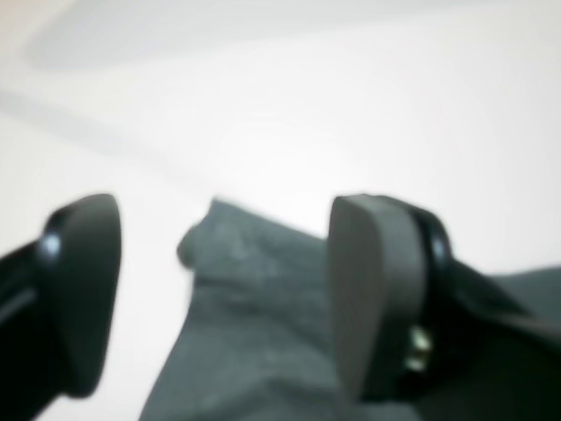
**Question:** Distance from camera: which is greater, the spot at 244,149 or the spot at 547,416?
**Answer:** The spot at 244,149

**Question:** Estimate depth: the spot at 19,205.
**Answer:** 36.2 centimetres

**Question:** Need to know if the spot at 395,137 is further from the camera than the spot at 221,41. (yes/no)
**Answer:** No

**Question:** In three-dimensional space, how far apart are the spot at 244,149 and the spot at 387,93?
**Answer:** 10.7 centimetres

